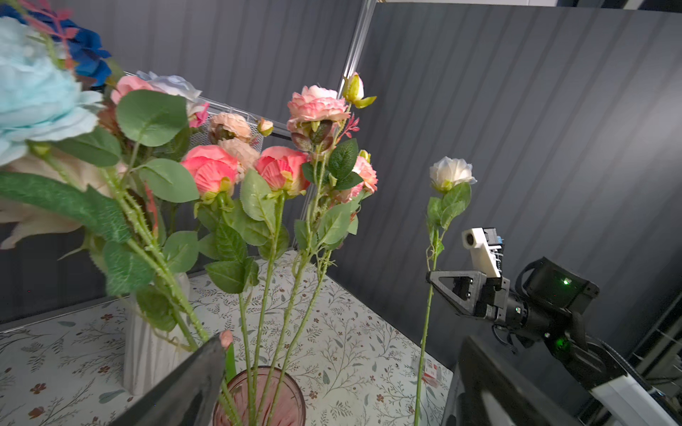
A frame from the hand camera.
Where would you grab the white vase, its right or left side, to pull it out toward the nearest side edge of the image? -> left
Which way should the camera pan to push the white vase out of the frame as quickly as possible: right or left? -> right
